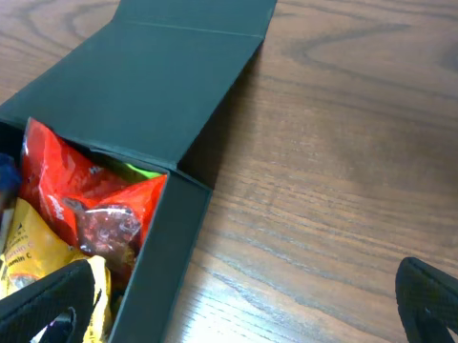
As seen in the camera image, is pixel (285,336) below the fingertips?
yes
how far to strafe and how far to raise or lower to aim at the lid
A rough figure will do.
left: 103 millimetres, up: 16 millimetres
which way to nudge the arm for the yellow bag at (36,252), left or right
left
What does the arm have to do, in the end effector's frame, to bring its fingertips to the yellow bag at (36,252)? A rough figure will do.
left: 165 millimetres, down: 91 millimetres, forward: 124 millimetres
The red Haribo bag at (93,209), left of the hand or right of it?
left
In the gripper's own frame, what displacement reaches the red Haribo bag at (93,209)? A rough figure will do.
left: 111 millimetres, down: 52 millimetres, forward: 126 millimetres
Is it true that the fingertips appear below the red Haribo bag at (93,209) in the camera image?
yes
